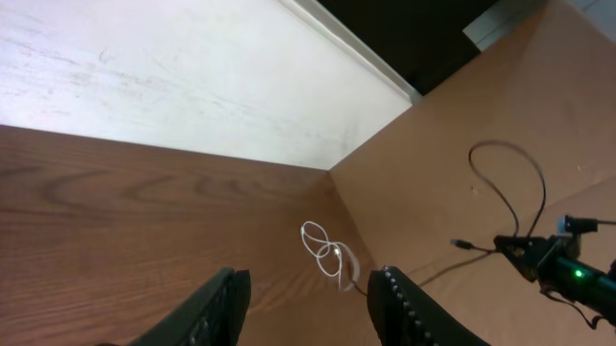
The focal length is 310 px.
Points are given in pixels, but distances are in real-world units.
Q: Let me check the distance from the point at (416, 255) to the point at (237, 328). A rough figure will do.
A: 92 cm
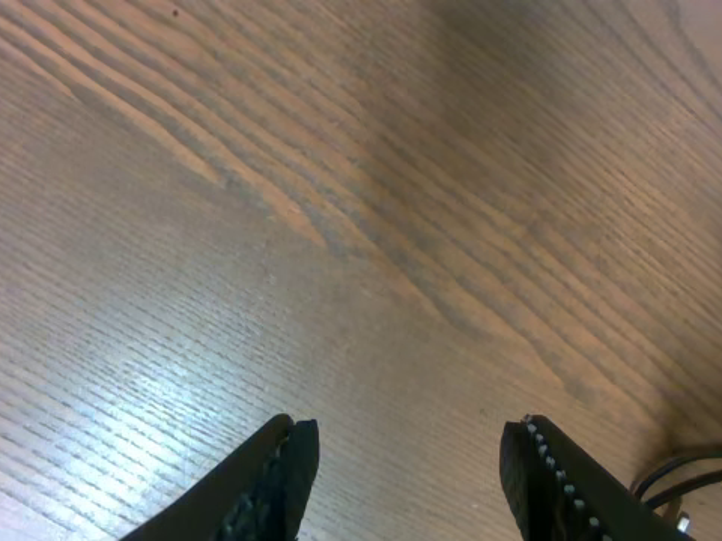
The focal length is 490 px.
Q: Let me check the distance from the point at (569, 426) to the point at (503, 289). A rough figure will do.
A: 9 cm
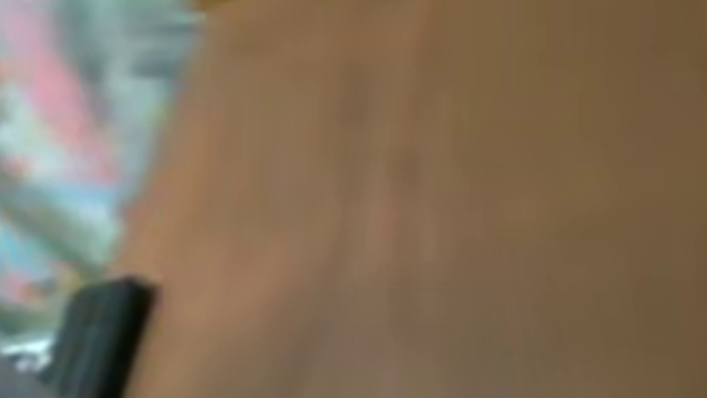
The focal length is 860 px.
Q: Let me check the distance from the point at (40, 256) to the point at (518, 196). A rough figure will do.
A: 97 cm
